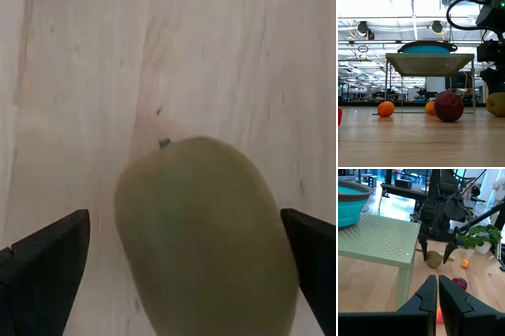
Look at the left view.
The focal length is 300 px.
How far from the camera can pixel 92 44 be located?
123mm

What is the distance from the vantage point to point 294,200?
0.125 metres

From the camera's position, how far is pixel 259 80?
0.125m

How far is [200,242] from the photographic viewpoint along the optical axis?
0.086 metres

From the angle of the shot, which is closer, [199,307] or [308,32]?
[199,307]

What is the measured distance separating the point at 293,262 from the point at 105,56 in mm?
103

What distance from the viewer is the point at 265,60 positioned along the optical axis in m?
0.126

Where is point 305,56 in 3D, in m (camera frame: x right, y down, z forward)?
(0.056, -0.046, 0.126)

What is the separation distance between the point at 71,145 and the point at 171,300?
0.071 meters

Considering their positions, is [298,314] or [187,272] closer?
[187,272]

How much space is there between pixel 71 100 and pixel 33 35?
3.1cm

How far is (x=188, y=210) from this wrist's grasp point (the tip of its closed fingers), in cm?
2.4

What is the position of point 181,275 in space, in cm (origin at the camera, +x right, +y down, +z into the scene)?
(0.4, 3.1, 8.6)

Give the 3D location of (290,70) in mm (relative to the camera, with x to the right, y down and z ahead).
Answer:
(50, -40, 126)

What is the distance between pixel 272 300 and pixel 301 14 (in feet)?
0.367

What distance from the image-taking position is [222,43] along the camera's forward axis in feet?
0.411

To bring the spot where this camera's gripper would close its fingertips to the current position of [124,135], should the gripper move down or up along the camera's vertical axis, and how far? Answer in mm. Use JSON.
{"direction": "up", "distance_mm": 32}

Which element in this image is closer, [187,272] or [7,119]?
[187,272]

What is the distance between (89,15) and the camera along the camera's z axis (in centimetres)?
12.3

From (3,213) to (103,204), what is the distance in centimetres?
4.1

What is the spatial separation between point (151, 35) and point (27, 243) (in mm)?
93

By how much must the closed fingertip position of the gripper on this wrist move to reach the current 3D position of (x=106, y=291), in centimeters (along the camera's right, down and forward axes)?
(-3.0, 3.1, 1.1)

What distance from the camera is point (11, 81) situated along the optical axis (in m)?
0.121

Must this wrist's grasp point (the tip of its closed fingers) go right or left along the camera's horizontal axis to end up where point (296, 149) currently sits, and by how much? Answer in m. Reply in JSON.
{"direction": "right", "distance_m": 0.047}

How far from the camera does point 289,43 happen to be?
0.415ft
